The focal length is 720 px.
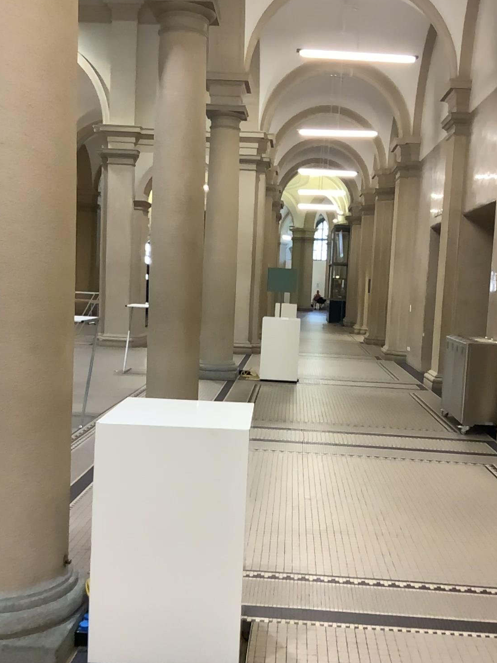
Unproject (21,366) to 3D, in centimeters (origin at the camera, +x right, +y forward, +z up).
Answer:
(-90, 288, -14)

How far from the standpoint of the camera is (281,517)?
471 centimetres

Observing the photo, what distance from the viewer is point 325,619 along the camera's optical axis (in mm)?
3348

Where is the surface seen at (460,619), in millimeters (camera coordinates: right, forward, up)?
(1011, 3400, -1375)

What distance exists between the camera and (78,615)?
3069 mm

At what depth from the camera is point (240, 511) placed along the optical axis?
2813 millimetres

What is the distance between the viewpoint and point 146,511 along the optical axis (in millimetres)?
2820

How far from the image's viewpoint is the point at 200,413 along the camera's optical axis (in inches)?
114

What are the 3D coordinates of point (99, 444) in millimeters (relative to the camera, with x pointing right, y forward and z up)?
(-582, 2828, -440)

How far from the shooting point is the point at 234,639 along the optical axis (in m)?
2.89

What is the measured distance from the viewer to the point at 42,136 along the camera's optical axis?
112 inches

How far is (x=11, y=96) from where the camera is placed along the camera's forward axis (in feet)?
9.16

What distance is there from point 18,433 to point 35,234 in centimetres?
79
